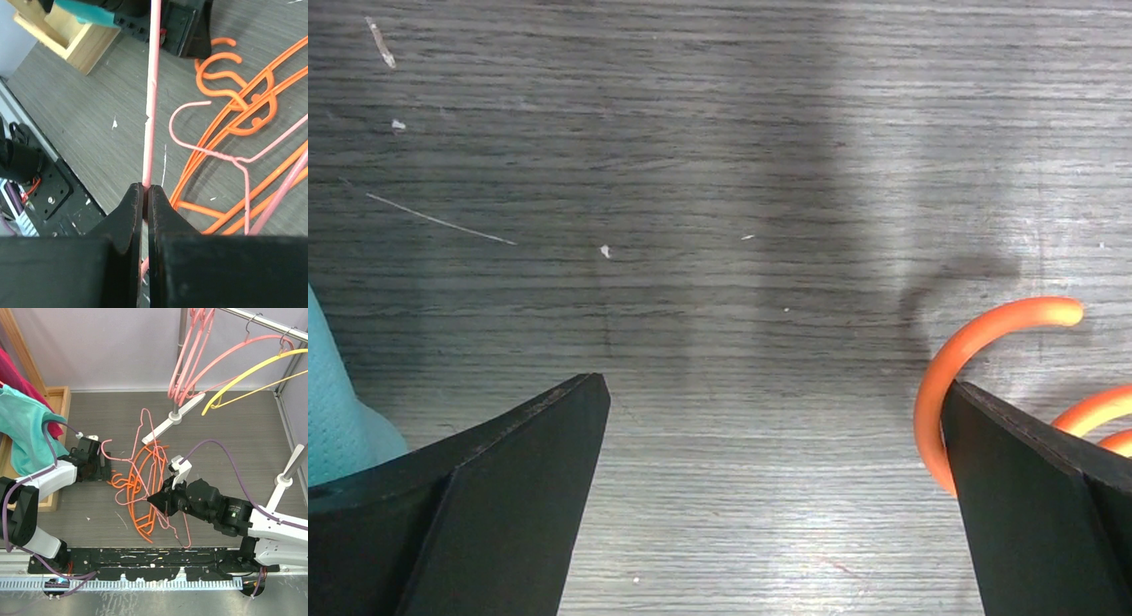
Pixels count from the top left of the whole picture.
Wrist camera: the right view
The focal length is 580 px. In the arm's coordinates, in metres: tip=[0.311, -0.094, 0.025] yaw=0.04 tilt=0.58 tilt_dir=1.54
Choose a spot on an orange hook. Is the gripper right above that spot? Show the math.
Orange hook: at (982, 340)
Where the gripper would land: (768, 373)
Gap right in the picture ≈ 0.052 m
Gap up in the picture ≈ 0.016 m
Picture right, in the arm's axes = (cos(yaw), sin(yaw)) = (cos(0.04), sin(0.04)) = (0.999, 0.040)
Picture up, in the arm's axes = (-sin(yaw), cos(yaw)) = (-0.040, 0.999)
Move = gap right · picture right + gap up · picture up = 0.052 · (0.999, 0.040) + 0.016 · (-0.040, 0.999) = (0.051, 0.018) m
New position = tip + move = (0.311, -0.094) + (0.051, 0.018) = (0.362, -0.076) m
Distance to move = √(0.051² + 0.018²) = 0.054 m
Lined up (within 0.02 m)? 0.054 ≥ 0.02, so no
